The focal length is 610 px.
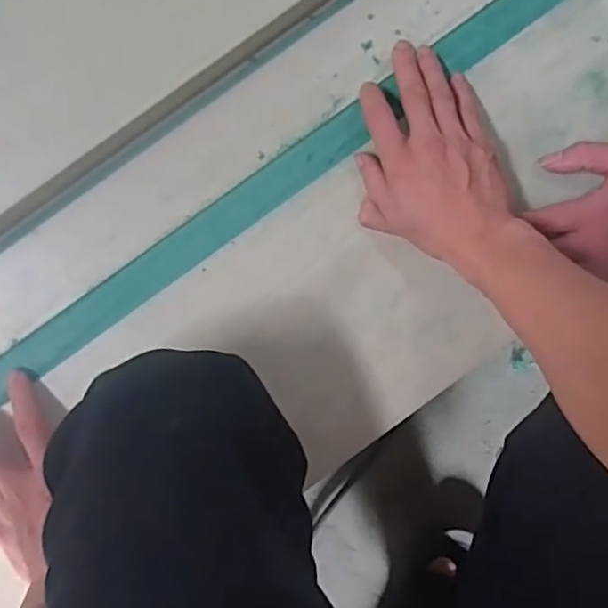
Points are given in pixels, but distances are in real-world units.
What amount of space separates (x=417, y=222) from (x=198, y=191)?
0.545ft

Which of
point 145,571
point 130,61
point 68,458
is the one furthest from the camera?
point 130,61

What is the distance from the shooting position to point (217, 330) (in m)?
0.471

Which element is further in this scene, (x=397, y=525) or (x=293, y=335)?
(x=397, y=525)

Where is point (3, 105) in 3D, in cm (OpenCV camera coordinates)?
(-19.6, -12.9, 41.8)

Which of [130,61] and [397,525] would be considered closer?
[130,61]

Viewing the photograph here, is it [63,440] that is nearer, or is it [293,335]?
[63,440]

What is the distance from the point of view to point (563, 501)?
43.7 cm

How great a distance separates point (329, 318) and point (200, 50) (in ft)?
0.695

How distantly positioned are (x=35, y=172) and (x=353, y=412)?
28.7cm

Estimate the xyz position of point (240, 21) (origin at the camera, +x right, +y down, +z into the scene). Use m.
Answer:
(-0.043, -0.196, 0.437)

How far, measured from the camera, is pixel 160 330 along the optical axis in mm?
471

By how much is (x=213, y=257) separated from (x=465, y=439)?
350 millimetres

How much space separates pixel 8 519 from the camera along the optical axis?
449 mm

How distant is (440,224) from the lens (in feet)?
1.371

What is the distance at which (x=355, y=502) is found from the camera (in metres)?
0.643

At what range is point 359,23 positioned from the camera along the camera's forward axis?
0.463 meters

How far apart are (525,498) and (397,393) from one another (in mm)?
126

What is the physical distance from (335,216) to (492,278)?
13.7cm

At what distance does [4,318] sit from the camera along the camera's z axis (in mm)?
473

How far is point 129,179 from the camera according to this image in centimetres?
46.0

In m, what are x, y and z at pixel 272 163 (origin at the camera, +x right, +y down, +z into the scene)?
(-0.022, -0.106, 0.470)

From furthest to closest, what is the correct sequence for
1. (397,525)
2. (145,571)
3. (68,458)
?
(397,525) > (68,458) > (145,571)
